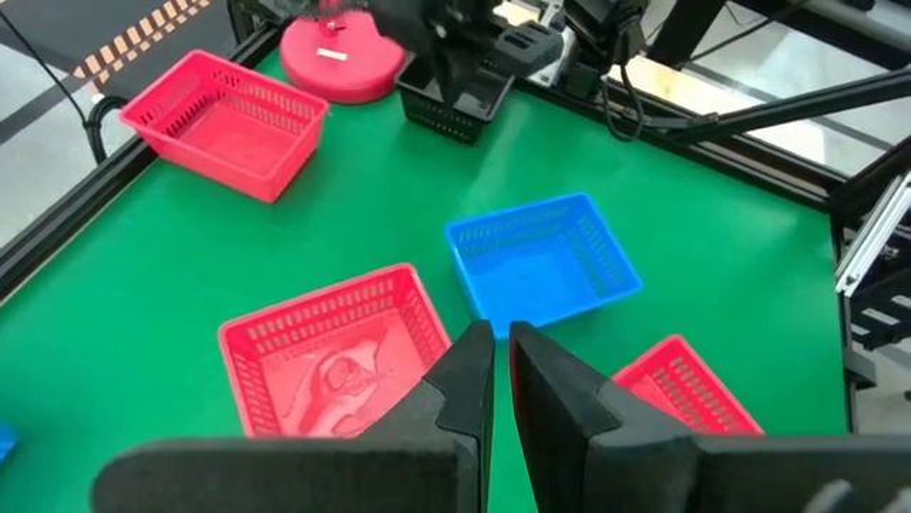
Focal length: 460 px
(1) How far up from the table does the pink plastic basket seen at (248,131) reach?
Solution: 53 mm
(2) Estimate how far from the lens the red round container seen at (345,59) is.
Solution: 534 mm
